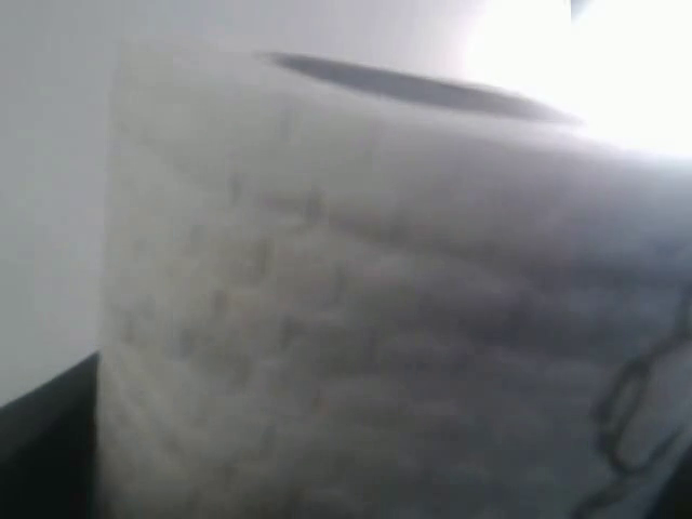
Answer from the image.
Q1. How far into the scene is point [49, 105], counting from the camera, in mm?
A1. 451 mm.

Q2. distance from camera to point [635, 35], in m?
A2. 1.028 m from the camera.

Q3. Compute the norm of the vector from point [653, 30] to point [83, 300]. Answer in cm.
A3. Straight line: 106.6 cm.

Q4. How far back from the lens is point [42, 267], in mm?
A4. Roughly 509 mm.

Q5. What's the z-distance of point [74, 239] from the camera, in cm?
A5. Depth: 51.4 cm.

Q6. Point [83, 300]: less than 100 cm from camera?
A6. Yes

